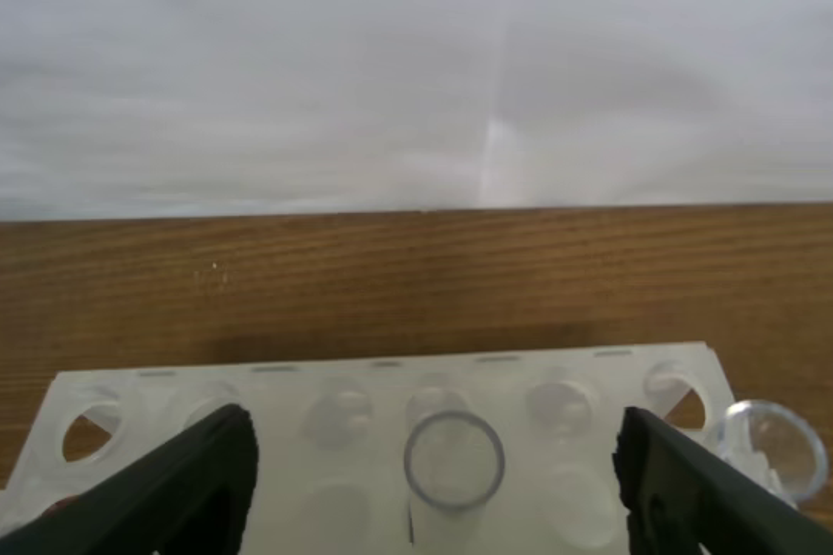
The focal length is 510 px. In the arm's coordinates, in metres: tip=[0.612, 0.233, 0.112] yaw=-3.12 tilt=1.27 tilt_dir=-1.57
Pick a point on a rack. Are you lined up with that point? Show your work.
Rack: pixel (330, 415)
Spot straight below the gripper: (441, 480)
Gap right in the picture ≈ -0.030 m
Gap up in the picture ≈ 0.015 m
Picture right, in the arm's axes = (cos(yaw), sin(yaw)) = (cos(-3.12), sin(-3.12)) = (-1.000, -0.022)
Picture up, in the arm's axes = (-sin(yaw), cos(yaw)) = (0.022, -1.000)
Move = gap right × picture right + gap up × picture up = -0.030 × (-1.000, -0.022) + 0.015 × (0.022, -1.000) = (0.030, -0.014) m
Goal = tip + move = (0.612, 0.233) + (0.030, -0.014) = (0.642, 0.219) m
Distance to move = √(0.030² + (-0.014)²) = 0.033 m
Lined up (within 0.02 m)? 0.033 ≥ 0.02, so no
